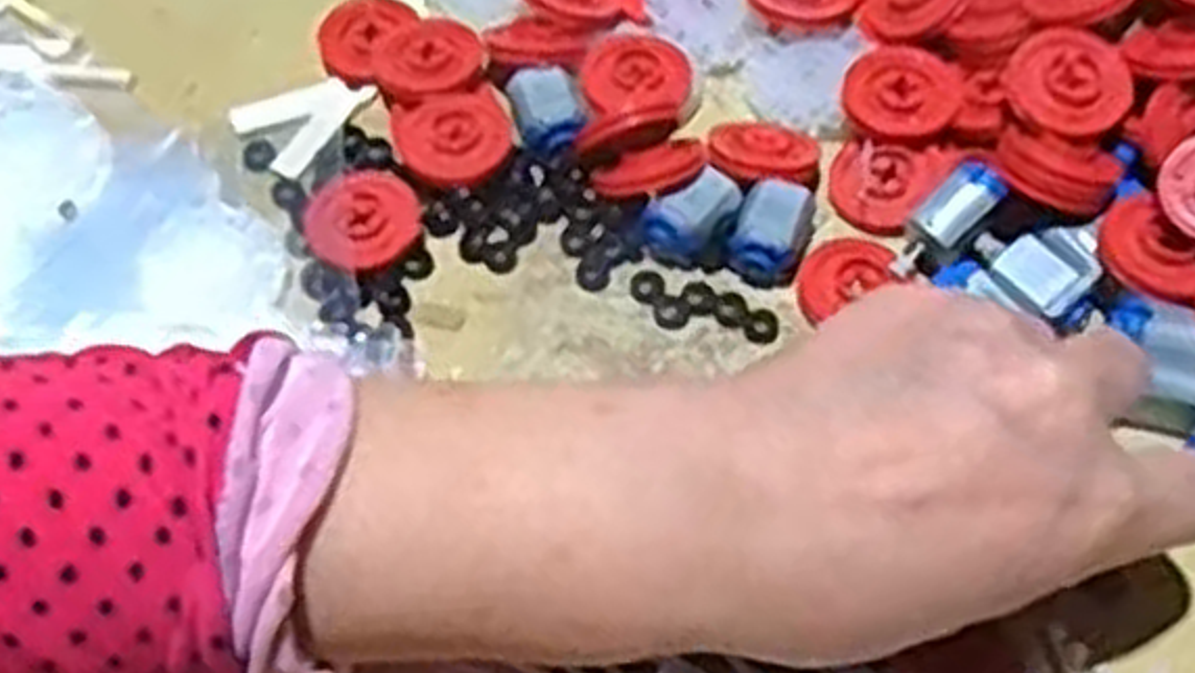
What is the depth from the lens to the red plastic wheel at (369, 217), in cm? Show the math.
Edges: (301, 224), (423, 224)
Actual span across the view ≈ 3.5 cm
Span in pixels = 423 − 301 = 122 px
Focal length ≈ 1490 px
Distance = focal length × actual span ÷ span in pixels = 1490 × 3.5 ÷ 122 = 42.7 cm
